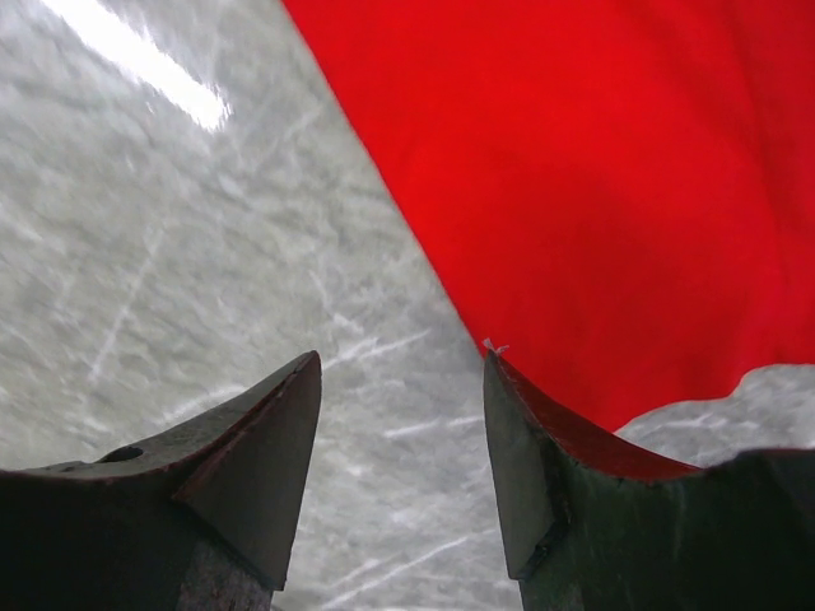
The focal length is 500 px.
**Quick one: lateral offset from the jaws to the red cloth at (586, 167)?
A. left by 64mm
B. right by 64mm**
B. right by 64mm

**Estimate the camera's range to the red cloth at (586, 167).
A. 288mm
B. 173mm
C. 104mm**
B. 173mm

